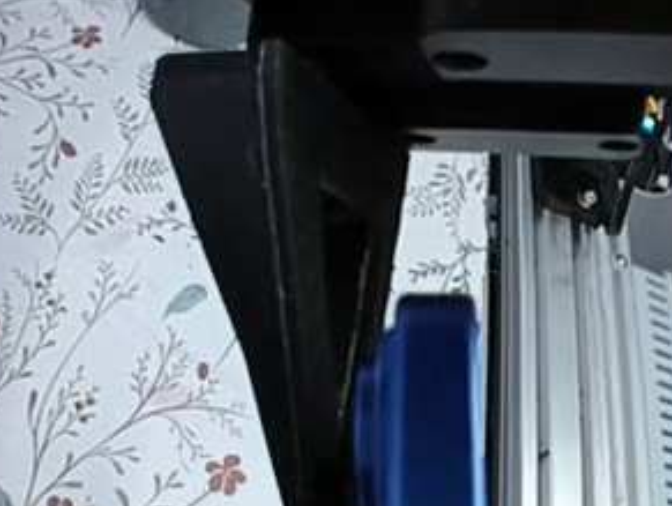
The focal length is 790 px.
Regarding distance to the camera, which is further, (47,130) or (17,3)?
(17,3)

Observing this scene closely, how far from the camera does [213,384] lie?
1.136 feet

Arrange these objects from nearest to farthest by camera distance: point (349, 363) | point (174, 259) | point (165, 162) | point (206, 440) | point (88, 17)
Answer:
1. point (349, 363)
2. point (206, 440)
3. point (174, 259)
4. point (165, 162)
5. point (88, 17)

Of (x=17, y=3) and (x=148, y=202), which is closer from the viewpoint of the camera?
(x=148, y=202)

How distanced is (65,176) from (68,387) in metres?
0.107

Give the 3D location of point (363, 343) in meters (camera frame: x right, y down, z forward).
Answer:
(0.005, 0.016, 0.144)

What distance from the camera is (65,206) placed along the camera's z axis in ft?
1.185

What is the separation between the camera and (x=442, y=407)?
6.9 centimetres

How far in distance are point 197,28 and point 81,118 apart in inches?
3.53

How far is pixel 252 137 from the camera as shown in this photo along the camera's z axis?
0.350 ft

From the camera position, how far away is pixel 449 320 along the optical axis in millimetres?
74

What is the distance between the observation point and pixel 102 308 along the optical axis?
34.4 centimetres

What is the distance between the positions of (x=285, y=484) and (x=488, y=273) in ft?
1.141

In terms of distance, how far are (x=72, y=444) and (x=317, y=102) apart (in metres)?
0.239

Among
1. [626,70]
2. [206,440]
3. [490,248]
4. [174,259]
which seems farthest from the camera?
[490,248]

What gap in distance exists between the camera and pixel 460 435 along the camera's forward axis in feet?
0.220

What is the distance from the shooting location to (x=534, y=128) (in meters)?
0.137

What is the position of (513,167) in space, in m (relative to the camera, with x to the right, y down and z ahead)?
(0.115, -0.056, 0.498)

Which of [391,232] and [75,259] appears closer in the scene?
[391,232]

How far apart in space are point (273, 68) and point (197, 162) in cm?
1.7

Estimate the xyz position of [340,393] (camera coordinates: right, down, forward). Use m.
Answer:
(0.001, 0.024, 0.132)

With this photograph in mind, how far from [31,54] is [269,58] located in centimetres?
34.1

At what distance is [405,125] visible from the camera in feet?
0.479
